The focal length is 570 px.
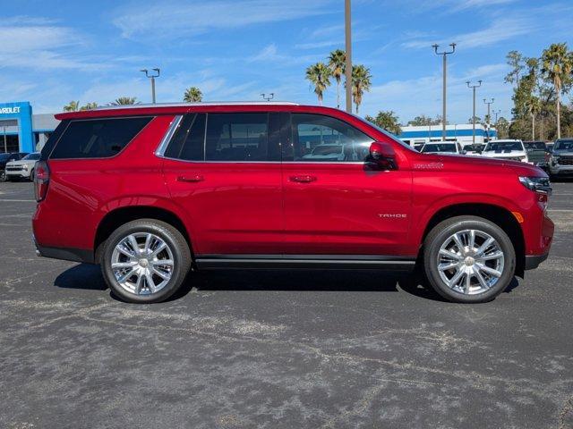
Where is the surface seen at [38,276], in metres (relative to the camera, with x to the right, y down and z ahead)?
(-3.00, 0.75, 6.86)

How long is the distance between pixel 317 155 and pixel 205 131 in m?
1.12

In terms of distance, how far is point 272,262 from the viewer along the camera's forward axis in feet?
17.8

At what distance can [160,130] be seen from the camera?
5578 mm

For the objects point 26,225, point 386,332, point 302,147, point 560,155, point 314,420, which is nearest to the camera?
point 314,420

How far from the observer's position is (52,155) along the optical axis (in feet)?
18.6

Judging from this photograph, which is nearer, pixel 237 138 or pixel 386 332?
pixel 386 332

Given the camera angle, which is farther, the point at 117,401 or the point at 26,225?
the point at 26,225

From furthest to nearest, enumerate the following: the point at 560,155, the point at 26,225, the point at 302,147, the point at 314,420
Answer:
the point at 560,155 → the point at 26,225 → the point at 302,147 → the point at 314,420

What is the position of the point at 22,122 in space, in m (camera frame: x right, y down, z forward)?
(-26.11, -9.09, 56.16)

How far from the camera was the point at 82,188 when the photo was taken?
5484 millimetres

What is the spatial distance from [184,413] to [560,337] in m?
2.97

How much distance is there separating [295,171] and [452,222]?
1554mm

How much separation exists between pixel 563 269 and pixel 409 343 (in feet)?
11.4

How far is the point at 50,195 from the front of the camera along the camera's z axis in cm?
556

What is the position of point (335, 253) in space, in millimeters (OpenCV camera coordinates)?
(462, 368, 5363)

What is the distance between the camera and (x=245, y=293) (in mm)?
5926

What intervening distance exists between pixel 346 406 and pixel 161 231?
283 cm

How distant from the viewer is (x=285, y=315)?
5121 mm

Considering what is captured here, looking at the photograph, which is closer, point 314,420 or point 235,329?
point 314,420

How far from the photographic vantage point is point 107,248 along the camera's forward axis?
553 cm

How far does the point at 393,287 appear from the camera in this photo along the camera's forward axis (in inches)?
241

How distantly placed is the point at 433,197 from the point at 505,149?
64.2ft
